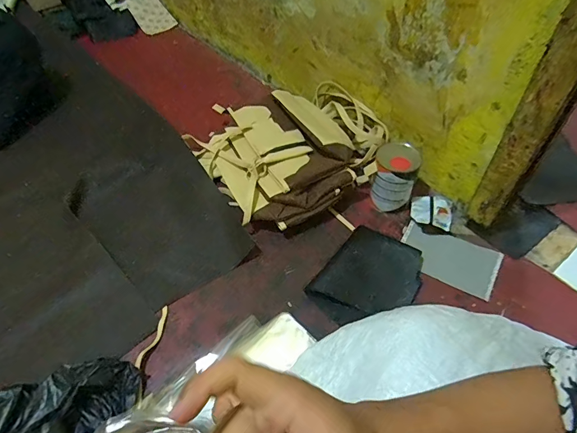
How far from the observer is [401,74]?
3.057 feet

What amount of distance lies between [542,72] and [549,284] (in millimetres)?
463

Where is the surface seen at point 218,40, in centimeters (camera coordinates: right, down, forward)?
(-28.4, -71.9, 162.2)

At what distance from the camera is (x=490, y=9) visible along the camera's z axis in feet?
2.290

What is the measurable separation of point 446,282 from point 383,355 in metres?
0.377

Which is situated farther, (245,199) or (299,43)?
(299,43)

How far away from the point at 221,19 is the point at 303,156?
2.908 feet

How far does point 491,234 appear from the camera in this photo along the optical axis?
100.1 cm

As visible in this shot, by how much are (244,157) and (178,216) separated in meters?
0.219

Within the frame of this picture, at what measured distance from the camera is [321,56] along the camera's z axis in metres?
1.162

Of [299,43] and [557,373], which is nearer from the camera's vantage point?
[557,373]

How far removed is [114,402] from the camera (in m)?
0.688

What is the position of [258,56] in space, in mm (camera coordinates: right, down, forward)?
(-110, -581, 1445)

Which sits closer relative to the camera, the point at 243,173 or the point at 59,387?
the point at 59,387

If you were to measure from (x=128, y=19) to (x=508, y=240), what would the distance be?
1765mm

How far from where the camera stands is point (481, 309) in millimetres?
805

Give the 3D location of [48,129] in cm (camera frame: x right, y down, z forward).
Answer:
(-69.4, -25.1, 114.8)

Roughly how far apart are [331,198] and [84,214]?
1.896 feet

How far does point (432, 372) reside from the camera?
0.529 m

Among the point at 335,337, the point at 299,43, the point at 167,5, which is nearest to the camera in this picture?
the point at 335,337

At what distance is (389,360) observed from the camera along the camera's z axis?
55.6 centimetres

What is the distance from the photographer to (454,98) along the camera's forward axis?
84.4 cm

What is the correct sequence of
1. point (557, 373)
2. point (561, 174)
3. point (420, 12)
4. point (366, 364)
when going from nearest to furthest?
point (557, 373), point (366, 364), point (420, 12), point (561, 174)
